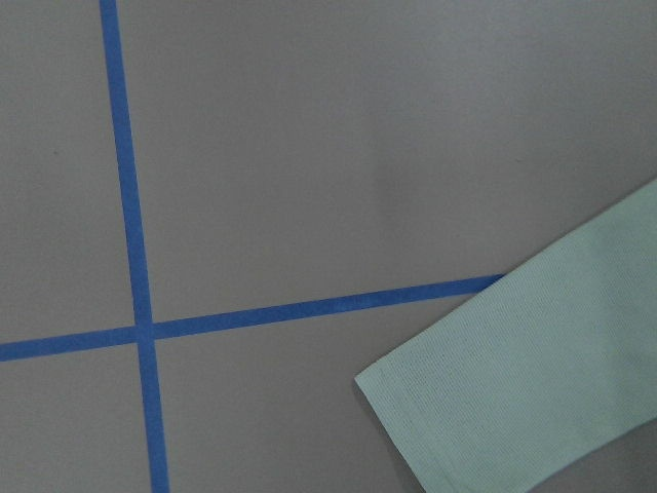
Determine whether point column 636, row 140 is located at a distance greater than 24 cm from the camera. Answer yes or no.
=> Yes.
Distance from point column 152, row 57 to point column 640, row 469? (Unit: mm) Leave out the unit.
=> 428
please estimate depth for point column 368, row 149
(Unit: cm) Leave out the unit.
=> 31.6
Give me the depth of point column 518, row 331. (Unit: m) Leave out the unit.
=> 0.319
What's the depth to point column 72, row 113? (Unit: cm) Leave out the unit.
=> 28.9
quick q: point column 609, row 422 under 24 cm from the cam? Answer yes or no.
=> No.
